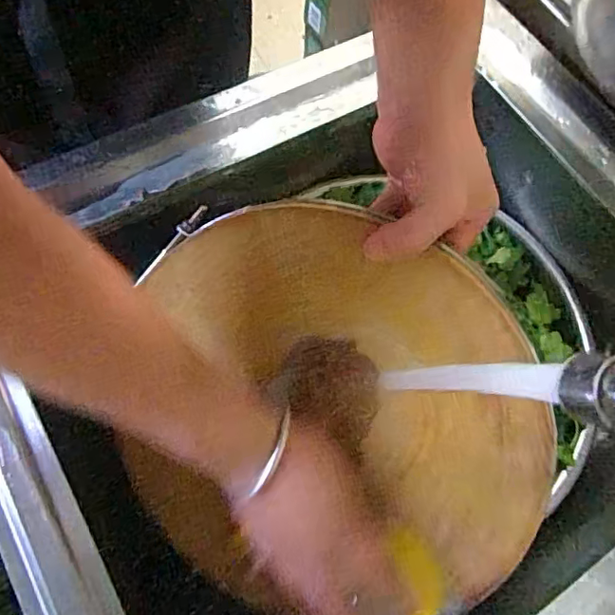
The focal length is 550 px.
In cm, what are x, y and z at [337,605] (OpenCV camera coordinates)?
(2.0, 20.3, 38.5)

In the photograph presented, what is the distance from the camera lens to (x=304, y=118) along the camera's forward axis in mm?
497

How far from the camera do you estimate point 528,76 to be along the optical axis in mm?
546

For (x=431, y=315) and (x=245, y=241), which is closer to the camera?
(x=431, y=315)

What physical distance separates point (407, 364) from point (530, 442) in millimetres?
89

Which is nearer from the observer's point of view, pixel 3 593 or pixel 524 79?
pixel 3 593

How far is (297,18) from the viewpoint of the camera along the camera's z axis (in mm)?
1243

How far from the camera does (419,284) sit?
35.9 centimetres

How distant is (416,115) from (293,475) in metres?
0.256

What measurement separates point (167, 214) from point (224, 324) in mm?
151

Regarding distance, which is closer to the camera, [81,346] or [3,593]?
[81,346]

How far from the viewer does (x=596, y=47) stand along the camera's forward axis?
47.8 cm

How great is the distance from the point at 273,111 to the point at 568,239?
1.070ft

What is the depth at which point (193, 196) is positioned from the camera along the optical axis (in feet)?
1.634

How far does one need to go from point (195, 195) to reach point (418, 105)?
24.4cm

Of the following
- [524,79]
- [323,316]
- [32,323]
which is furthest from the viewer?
[524,79]

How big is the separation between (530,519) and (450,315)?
140mm

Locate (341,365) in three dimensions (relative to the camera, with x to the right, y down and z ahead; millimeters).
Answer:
(23, 40, 382)

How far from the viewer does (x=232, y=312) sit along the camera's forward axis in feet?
1.296

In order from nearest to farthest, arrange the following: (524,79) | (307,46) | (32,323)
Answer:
(32,323) → (524,79) → (307,46)

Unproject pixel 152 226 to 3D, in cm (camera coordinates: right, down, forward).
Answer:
(-13.9, -7.3, 48.5)

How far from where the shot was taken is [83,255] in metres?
0.302

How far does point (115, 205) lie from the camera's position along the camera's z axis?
44.4 centimetres
